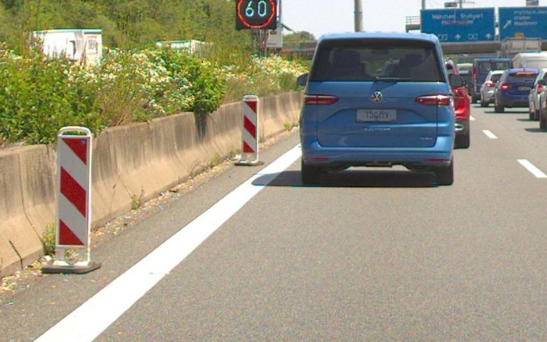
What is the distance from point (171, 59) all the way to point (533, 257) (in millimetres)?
14705

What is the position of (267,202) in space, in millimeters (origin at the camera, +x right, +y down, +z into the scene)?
(-64, 333, 25426)

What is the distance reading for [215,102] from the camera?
33.3m

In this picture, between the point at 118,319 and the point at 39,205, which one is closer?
the point at 118,319

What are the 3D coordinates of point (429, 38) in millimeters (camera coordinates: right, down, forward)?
(1867, -1566, 28167)

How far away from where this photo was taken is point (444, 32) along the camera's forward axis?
28.6 m

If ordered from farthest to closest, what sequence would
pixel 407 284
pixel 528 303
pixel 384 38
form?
pixel 384 38 → pixel 407 284 → pixel 528 303

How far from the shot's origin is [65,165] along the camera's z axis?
19242mm

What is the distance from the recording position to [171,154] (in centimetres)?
2721

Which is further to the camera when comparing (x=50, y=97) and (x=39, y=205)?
(x=50, y=97)

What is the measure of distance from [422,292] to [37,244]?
3.06 m

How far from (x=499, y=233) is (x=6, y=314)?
7.37 m

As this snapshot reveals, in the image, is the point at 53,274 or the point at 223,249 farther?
the point at 223,249

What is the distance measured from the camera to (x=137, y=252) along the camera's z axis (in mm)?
18517

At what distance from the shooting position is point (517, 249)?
1895cm

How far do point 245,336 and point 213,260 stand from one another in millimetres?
4856

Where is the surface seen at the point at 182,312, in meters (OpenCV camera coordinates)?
(-0.54, 0.84, 14.23)

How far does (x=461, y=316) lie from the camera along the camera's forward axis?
14108mm

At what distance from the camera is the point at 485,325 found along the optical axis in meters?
13.6

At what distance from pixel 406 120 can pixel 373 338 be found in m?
15.3

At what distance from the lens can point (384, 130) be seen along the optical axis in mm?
28177

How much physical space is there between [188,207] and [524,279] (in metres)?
8.37

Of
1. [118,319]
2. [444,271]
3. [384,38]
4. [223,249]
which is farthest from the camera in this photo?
[384,38]
